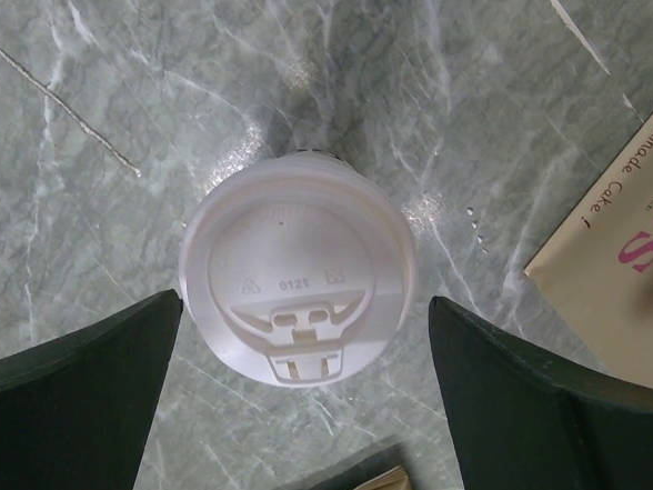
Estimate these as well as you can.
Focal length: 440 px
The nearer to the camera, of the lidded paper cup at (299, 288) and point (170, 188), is the lidded paper cup at (299, 288).
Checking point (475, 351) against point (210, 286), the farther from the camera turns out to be point (210, 286).
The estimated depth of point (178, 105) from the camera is 24 cm.
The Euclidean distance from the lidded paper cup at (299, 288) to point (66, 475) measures 9 cm.
